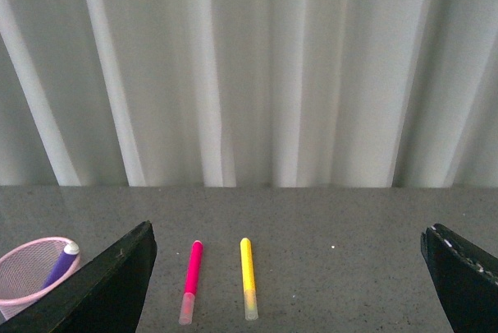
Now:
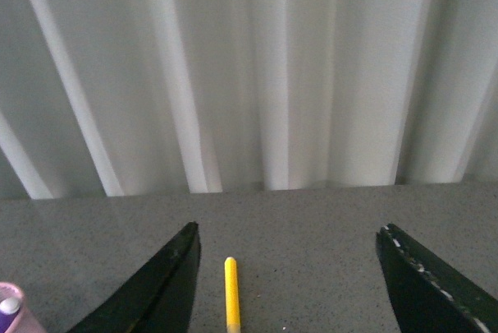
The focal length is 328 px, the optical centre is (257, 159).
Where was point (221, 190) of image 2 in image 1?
[234, 185]
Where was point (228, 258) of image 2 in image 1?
[244, 239]
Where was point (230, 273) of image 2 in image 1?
[246, 251]
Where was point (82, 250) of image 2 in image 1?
[110, 228]
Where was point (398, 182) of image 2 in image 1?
[394, 185]
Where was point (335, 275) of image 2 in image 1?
[338, 257]
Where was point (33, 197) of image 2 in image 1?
[61, 184]
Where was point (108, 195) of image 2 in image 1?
[131, 185]
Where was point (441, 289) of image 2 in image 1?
on the gripper
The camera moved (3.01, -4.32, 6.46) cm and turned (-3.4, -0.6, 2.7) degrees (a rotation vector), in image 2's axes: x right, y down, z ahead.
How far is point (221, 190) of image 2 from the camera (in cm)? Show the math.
Match in image 1: (234, 185)
Lens distortion: small
Corrected for the turn = (234, 185) rotated by (3.4, 0.6, -2.7) degrees = (238, 166)
Parallax in y = 166 - 190 = -24 px
Pixels from centre = 166 - 159 = 7 px
Depth = (focal length × move down - pixels from centre × move ahead) / parallax = (328 × (-4.32) - 7 × 6.46) / (-24) = (-1416.96 - 45.22) / (-24) = -1462.18 / (-24) = 60.9 cm
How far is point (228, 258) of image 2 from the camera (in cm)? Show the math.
Match in image 1: (244, 239)
Lens distortion: small
Corrected for the turn = (244, 239) rotated by (3.4, 0.6, -2.7) degrees = (251, 219)
Parallax in y = 219 - 258 = -39 px
Pixels from centre = 219 - 159 = 60 px
Depth = (focal length × move down - pixels from centre × move ahead) / parallax = (328 × (-4.32) - 60 × 6.46) / (-39) = (-1416.96 - 387.6) / (-39) = -1804.56 / (-39) = 46.3 cm
